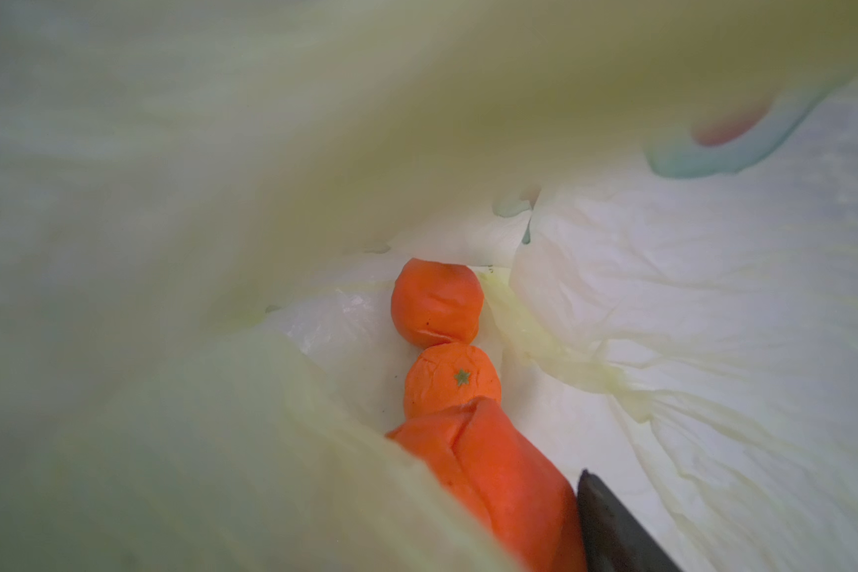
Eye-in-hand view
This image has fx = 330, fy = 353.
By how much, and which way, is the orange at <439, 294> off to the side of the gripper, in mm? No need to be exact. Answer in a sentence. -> The lateral offset of the orange at <439, 294> from the gripper fingertips is 3 mm left.
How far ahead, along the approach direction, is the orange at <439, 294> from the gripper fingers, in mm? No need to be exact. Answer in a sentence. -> The along-axis distance from the fingertips to the orange at <439, 294> works out to 127 mm.
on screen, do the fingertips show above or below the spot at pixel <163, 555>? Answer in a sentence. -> In the camera image, the fingertips are above the spot at pixel <163, 555>.
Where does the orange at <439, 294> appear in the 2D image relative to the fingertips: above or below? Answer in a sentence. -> In the 2D image, the orange at <439, 294> is above the fingertips.
